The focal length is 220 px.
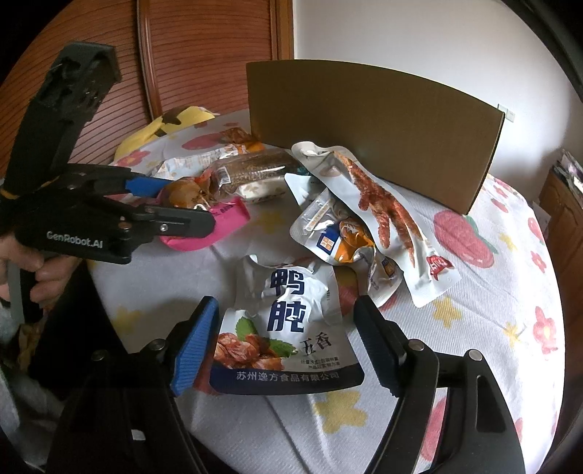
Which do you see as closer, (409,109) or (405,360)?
(405,360)

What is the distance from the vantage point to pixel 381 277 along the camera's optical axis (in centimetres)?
12.7

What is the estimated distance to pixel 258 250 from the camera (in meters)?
0.157

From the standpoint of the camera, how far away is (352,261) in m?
0.132

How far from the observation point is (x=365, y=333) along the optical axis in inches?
3.75

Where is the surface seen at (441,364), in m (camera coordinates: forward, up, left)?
(0.060, -0.046, -0.059)

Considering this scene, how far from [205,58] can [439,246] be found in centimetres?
100.0

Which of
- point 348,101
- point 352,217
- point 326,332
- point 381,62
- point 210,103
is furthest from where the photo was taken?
point 381,62

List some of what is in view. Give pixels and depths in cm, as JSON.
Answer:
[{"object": "upright cardboard box", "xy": [375, 127], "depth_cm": 19.8}, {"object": "chicken-feet pouch", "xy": [383, 207], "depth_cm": 14.9}, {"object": "yellow plush toy", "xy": [171, 124], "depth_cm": 58.5}]

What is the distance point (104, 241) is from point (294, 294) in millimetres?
98

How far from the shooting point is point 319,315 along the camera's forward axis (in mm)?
107

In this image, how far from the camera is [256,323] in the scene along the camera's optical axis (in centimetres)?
10.1

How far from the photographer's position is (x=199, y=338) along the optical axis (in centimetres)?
8.7

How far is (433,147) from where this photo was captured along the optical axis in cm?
17.0

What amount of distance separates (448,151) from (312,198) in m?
0.149

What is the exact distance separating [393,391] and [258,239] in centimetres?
13.1

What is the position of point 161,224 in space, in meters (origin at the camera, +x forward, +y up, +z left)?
(0.118, 0.010, 0.073)

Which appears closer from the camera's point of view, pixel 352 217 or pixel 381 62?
pixel 352 217
